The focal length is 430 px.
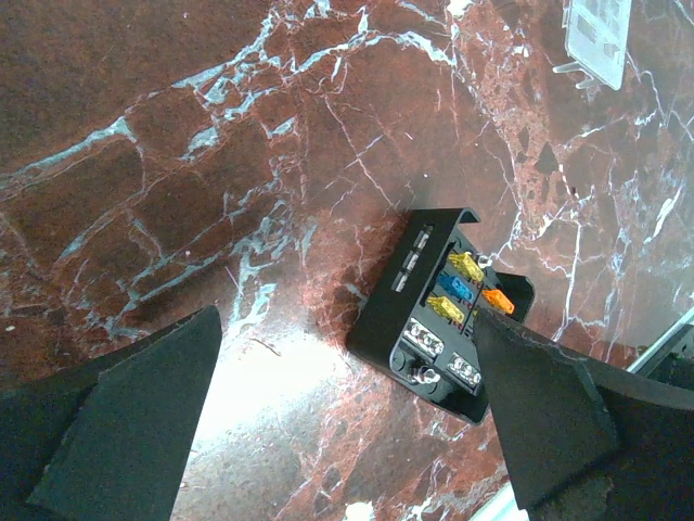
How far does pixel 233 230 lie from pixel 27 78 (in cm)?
8.0

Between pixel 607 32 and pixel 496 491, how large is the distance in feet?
1.107

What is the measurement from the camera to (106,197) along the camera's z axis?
14.3 cm

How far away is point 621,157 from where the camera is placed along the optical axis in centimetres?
37.8

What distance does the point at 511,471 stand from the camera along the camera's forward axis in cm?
11.8

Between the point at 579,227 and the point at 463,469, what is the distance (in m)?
0.208

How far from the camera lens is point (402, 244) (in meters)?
0.219

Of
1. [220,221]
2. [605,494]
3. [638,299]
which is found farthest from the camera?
[638,299]

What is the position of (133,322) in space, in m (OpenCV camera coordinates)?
(-0.077, 0.022, 0.152)

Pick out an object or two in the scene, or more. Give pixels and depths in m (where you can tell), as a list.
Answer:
- clear square lid (599, 37)
- fuse box (446, 315): 0.208 m

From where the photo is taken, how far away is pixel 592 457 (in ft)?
0.258

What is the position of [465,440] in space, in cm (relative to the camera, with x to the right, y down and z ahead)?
(7.6, 11.6, 27.4)

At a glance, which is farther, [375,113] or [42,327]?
[375,113]

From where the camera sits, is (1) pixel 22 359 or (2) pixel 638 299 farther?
(2) pixel 638 299

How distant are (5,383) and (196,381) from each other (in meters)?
0.061

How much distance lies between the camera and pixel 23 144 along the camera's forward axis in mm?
129

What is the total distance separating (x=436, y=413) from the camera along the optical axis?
0.254 metres

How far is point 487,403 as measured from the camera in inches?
9.06
